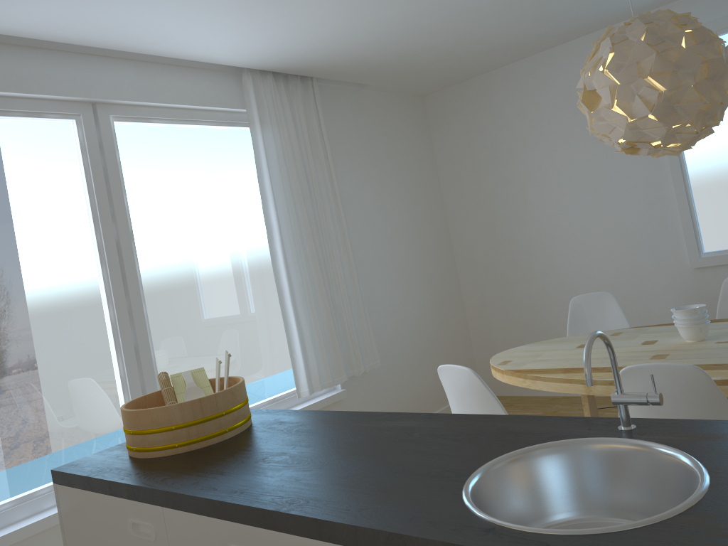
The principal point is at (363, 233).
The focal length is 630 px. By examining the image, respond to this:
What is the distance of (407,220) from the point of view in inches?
202

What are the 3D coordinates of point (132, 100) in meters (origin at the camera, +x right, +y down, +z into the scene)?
(-1.26, -0.72, 3.43)

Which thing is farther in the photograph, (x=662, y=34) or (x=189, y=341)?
(x=189, y=341)

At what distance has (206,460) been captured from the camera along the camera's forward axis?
165cm

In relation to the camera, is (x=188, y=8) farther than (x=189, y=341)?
No

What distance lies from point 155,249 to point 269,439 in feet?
6.65

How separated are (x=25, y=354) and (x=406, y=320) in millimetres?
2759

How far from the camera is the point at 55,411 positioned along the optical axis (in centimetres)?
296

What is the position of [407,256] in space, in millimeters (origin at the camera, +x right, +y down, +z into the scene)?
(352, 185, 5062)

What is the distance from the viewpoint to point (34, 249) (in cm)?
301

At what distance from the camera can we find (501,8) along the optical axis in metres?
3.77

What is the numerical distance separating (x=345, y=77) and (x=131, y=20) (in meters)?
1.86

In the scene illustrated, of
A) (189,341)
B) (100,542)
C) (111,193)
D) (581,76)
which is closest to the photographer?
(100,542)

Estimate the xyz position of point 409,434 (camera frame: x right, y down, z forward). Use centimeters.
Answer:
(11, 49, 153)

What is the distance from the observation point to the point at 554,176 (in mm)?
4925

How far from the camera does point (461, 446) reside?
4.52ft

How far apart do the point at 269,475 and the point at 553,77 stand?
4202 millimetres

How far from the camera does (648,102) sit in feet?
8.44

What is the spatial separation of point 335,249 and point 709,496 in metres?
3.46

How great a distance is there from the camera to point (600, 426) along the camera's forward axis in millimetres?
1336

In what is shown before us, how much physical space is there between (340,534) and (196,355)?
2645 mm

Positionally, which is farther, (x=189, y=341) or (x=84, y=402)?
(x=189, y=341)

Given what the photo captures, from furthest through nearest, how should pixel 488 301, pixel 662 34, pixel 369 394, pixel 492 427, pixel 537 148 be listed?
pixel 488 301 > pixel 537 148 > pixel 369 394 > pixel 662 34 > pixel 492 427
